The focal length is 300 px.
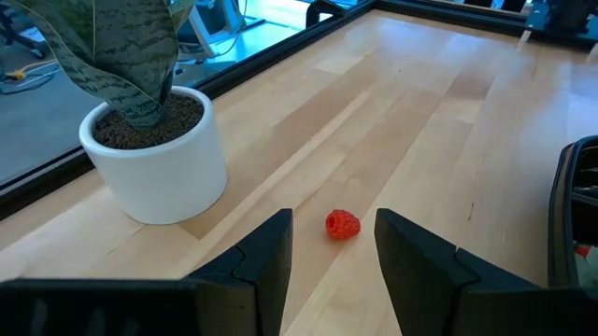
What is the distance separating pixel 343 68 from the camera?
1.472ft

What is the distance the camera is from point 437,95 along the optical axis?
1.299 feet

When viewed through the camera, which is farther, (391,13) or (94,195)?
(391,13)

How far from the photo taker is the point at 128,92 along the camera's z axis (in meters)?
0.19

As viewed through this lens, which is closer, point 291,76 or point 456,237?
point 456,237

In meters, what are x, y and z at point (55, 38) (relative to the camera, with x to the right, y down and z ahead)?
(-0.123, -0.066, 0.149)

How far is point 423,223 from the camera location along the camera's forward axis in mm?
243

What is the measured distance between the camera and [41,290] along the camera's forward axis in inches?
1.38

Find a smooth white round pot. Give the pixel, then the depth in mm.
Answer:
(159, 163), 201 mm

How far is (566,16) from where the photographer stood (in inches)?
20.30

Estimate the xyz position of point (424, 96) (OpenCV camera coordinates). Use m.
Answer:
(0.161, -0.098, 0.395)

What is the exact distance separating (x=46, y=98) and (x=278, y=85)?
2154mm

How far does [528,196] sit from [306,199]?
0.651ft

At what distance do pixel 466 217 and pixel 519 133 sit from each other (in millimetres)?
163

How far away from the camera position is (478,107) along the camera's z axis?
37.6 centimetres

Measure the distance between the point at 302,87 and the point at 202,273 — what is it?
1.209 feet

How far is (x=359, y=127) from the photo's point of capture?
0.34 meters

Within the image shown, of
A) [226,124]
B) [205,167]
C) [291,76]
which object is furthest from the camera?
[291,76]
